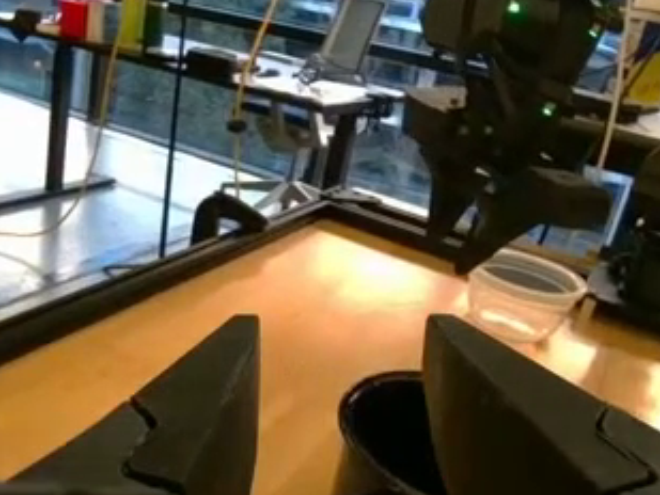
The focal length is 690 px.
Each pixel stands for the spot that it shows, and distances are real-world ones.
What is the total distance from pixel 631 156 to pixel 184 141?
2843mm

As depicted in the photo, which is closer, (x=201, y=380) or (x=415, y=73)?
(x=201, y=380)

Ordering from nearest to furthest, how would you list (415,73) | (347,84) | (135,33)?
(135,33) < (347,84) < (415,73)

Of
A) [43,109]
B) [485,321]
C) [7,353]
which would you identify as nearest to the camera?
[7,353]

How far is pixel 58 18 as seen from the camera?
2.37 m

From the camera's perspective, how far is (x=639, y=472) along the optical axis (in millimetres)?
63

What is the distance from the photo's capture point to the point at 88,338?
47.5cm

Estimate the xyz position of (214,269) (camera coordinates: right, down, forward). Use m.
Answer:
(-0.107, 0.020, 0.632)

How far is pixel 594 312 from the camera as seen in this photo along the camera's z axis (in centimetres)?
75.2

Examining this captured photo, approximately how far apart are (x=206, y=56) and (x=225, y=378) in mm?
2307

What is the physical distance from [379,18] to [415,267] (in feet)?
7.42

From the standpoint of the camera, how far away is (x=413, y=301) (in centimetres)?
67.1

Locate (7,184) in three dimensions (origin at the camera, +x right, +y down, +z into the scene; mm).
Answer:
(-1449, -282, 2963)

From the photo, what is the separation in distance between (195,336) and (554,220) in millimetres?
266

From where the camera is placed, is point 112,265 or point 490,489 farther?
point 112,265

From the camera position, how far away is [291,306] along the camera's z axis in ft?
1.98

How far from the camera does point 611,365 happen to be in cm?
63.8

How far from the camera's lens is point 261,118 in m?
2.46

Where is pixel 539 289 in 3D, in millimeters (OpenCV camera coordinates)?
(198, 39, 686)

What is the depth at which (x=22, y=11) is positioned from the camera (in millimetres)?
2481

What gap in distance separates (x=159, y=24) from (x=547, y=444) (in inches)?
99.87

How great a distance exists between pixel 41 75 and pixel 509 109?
4070mm

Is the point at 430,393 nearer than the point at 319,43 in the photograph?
Yes
